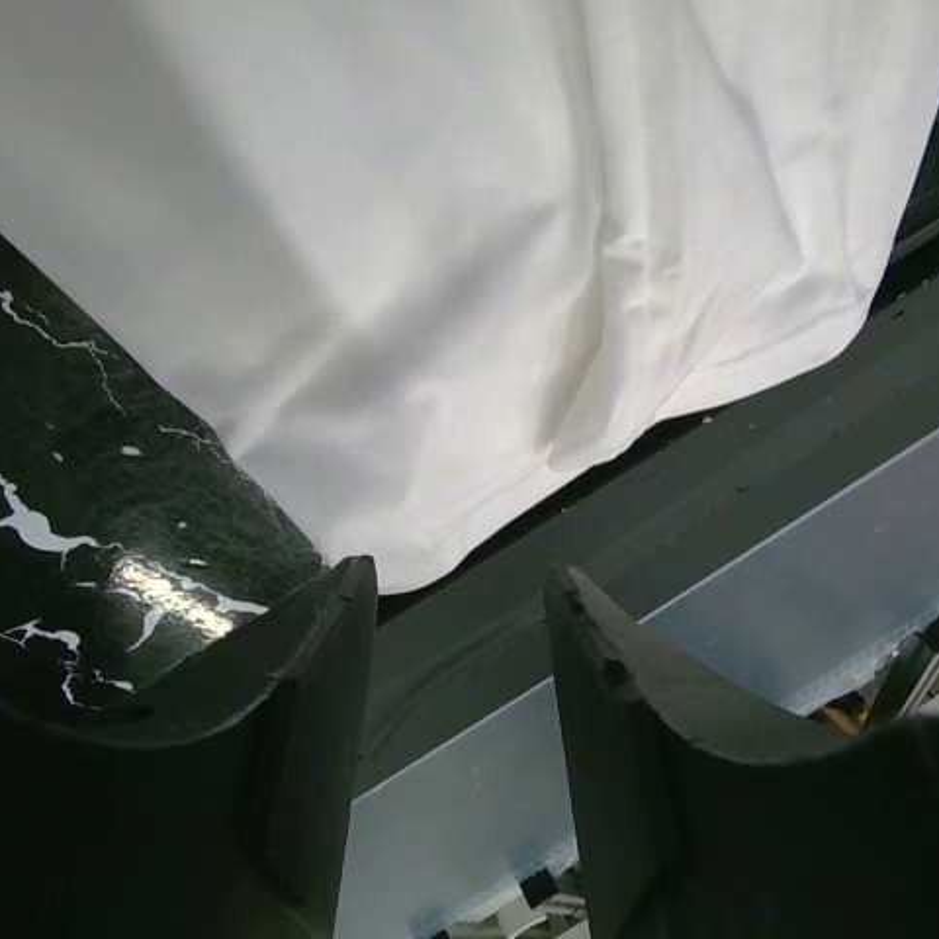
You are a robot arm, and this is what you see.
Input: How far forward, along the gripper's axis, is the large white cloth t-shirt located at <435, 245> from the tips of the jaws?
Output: 6.5 centimetres
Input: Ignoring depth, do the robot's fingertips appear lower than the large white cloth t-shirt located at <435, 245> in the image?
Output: yes
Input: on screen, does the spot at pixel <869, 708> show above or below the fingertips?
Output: below
